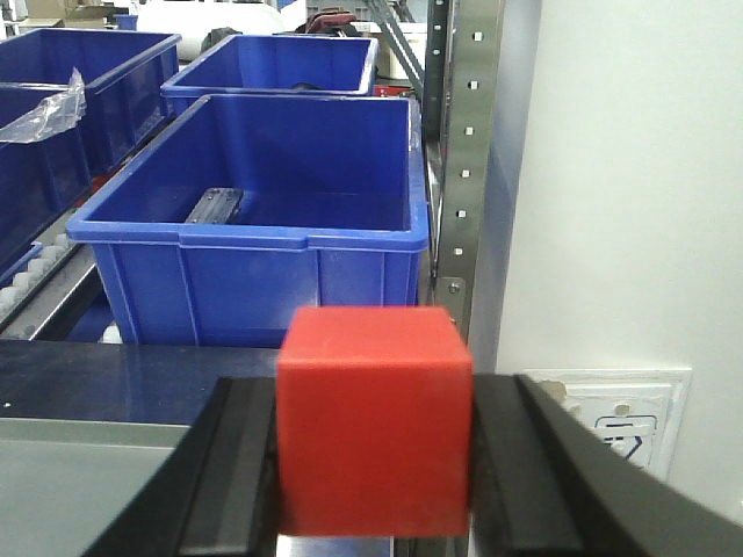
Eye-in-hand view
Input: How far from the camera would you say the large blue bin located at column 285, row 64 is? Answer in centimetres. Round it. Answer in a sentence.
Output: The distance from the camera to the large blue bin located at column 285, row 64 comes out to 129cm.
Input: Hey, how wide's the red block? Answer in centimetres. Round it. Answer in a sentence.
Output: For the red block, the width is 3cm.
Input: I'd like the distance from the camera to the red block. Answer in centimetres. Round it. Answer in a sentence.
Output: Measured from the camera, the red block is 9cm away.
